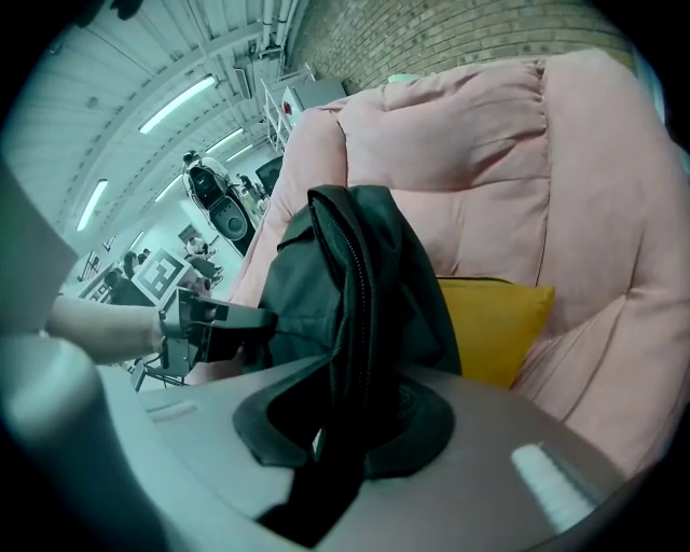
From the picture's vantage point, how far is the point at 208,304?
0.166 m

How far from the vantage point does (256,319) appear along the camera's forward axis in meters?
0.189

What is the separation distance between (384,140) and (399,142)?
0.090ft

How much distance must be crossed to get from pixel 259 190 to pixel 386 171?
15.694 ft

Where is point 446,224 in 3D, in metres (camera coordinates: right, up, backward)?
(0.157, 0.080, -0.222)

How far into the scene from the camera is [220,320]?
169mm

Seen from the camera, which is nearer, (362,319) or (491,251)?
(362,319)

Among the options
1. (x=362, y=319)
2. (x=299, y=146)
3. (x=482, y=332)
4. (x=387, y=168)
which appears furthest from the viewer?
(x=299, y=146)

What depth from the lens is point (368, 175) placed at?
27.7cm

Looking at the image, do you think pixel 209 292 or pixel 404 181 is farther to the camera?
pixel 404 181

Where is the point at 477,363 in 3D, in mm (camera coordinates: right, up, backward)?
(122, -81, -116)

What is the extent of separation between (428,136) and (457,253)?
0.178 metres

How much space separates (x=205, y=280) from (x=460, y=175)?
0.406 meters

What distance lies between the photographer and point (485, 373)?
107 mm

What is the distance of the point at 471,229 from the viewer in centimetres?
19.4

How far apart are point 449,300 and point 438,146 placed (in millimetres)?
211

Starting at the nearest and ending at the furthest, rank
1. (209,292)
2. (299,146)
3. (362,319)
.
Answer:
1. (362,319)
2. (209,292)
3. (299,146)

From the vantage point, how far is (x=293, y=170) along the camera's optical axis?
0.998 feet

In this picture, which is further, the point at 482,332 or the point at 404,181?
the point at 404,181

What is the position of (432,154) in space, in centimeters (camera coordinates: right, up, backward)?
(12.8, 17.8, -18.8)

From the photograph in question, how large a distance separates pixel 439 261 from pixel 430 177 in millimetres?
134

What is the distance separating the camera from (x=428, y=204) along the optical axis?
239mm

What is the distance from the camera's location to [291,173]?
305mm
